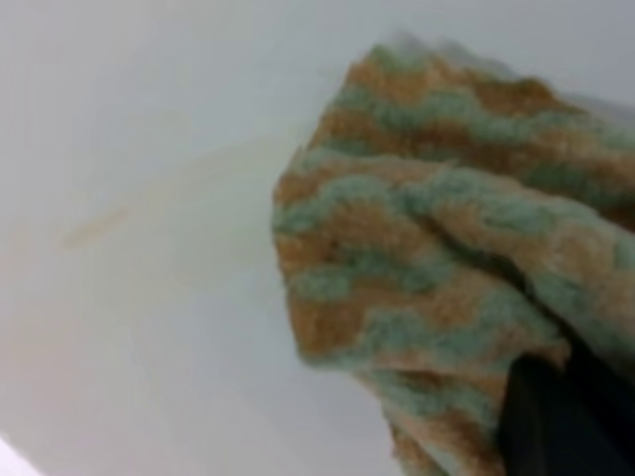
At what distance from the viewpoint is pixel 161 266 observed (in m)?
0.134

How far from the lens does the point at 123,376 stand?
5.47 inches

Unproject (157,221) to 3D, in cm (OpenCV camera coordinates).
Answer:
(-3.3, -0.7, 13.3)

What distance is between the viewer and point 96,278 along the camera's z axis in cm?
13.6

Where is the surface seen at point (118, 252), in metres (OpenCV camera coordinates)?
(-0.042, -0.001, 0.135)

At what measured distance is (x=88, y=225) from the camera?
0.135 meters

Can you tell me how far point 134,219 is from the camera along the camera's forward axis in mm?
134

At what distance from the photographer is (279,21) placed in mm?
125

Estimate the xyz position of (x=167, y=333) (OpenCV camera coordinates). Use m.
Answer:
(-0.031, 0.018, 0.136)

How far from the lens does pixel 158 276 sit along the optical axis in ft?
0.441

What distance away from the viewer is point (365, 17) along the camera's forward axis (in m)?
0.123

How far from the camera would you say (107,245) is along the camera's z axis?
5.32 inches
